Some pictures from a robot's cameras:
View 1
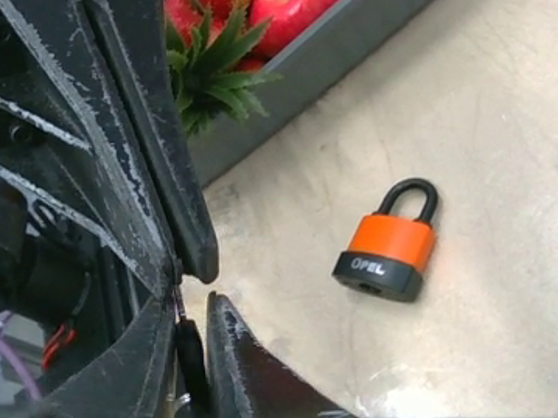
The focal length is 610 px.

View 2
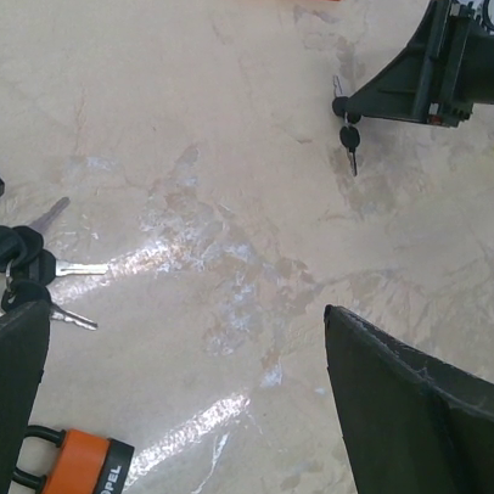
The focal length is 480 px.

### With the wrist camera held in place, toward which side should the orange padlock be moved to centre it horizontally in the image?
Right.

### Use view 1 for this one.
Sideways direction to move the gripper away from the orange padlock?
Left.

